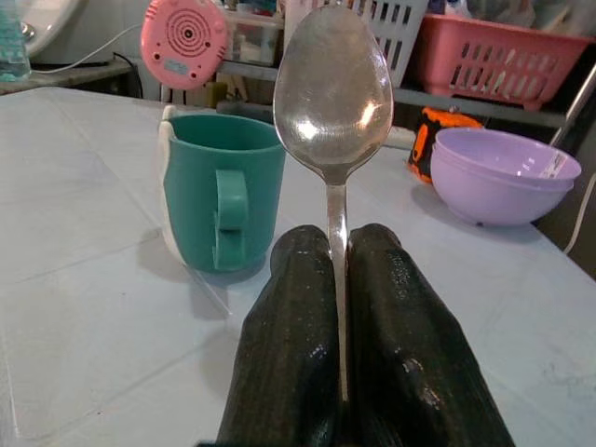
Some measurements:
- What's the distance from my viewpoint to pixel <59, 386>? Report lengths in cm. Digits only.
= 16.9
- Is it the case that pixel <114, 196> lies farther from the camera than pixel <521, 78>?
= no
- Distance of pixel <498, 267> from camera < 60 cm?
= yes
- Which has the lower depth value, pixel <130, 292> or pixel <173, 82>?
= pixel <130, 292>
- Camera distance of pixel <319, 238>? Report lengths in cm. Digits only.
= 8.8
